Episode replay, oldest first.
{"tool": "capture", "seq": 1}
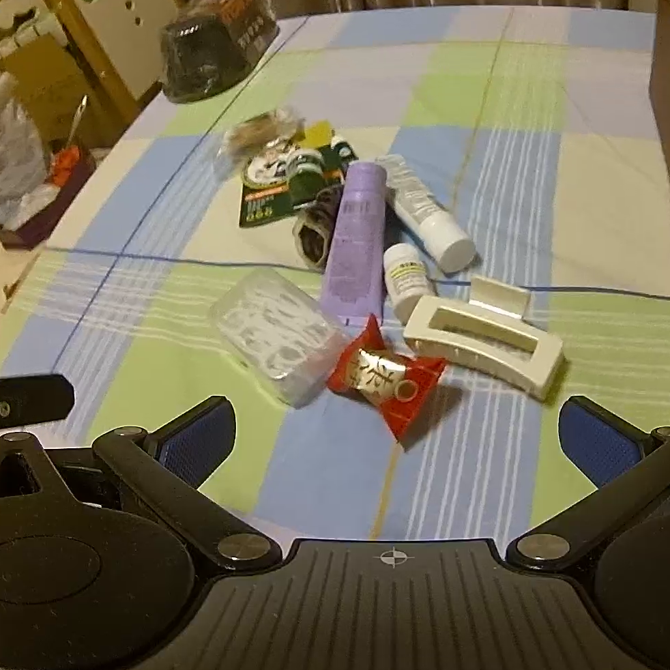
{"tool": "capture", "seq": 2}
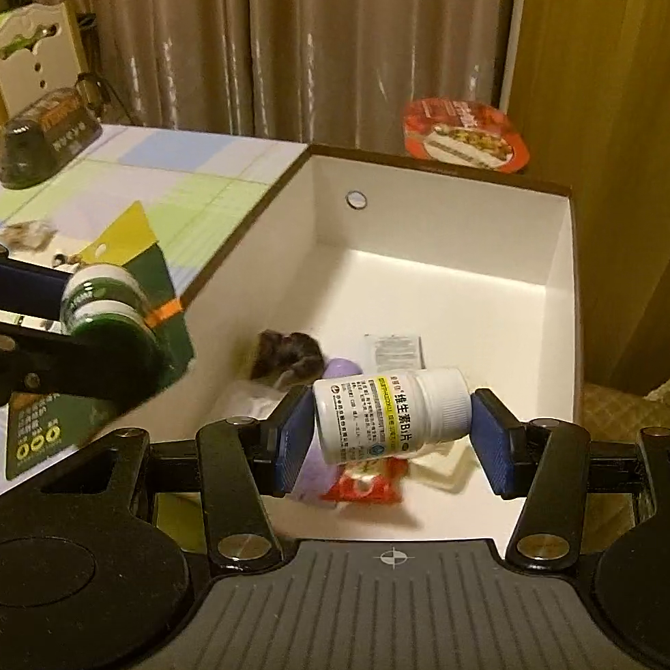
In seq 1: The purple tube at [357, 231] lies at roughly 325 mm from the camera.
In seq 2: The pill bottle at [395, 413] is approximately 23 mm in width.
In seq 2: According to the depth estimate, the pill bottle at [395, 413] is 127 mm from the camera.
